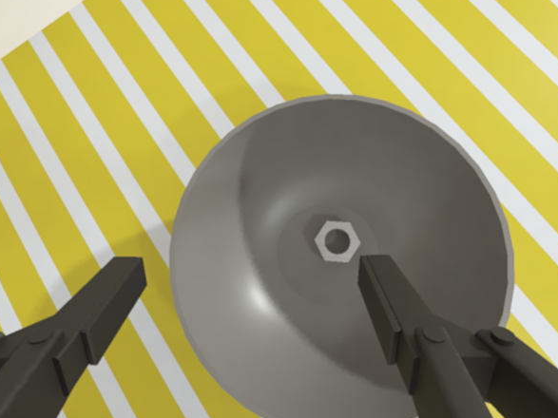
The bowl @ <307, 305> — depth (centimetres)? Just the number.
22.6

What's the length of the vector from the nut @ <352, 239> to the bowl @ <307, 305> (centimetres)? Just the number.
5.4

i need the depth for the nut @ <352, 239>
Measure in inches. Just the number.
8.5

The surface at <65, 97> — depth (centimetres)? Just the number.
27.3

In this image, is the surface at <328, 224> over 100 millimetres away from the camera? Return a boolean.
True

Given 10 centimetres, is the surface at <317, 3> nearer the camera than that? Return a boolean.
False

